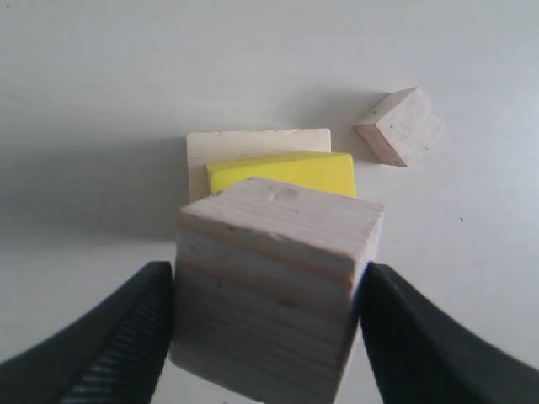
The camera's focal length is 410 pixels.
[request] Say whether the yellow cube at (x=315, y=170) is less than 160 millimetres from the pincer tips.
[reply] yes
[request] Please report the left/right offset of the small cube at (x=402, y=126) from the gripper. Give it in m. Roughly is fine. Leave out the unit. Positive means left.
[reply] -0.09
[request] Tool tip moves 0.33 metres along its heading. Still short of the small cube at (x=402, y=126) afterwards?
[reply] no
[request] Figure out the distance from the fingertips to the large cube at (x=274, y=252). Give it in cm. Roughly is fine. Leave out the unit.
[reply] 3
